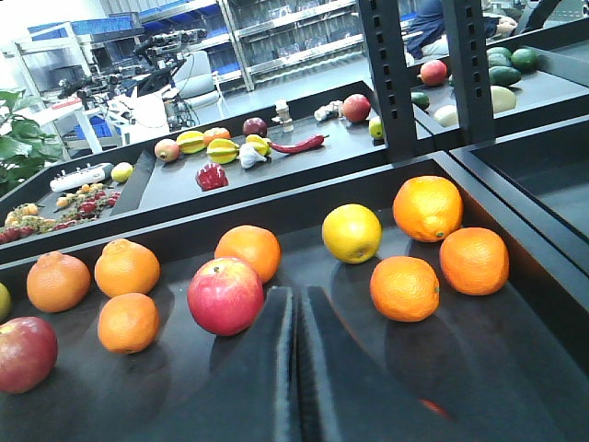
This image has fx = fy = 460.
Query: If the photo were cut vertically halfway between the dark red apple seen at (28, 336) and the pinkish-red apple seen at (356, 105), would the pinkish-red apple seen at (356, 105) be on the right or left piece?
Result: right
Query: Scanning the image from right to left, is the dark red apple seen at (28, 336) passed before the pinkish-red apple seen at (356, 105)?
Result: no
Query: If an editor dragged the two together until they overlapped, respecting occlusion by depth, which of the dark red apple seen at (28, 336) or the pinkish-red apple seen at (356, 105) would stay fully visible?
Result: the dark red apple
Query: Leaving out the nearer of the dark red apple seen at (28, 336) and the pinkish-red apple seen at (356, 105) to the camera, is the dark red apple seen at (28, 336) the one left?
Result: no
